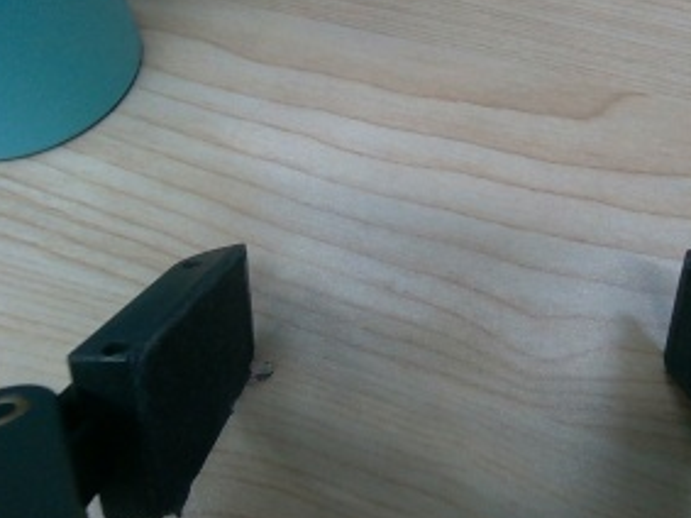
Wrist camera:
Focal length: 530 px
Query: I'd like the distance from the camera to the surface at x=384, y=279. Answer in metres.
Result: 0.110 metres
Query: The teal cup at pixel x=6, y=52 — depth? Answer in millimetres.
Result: 112 millimetres
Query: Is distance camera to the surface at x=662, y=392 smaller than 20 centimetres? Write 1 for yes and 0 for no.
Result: 1
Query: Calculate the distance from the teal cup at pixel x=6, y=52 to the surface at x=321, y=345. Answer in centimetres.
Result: 8.5 centimetres
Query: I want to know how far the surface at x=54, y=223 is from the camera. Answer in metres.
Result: 0.125 metres
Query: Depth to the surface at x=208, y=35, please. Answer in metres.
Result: 0.149 metres
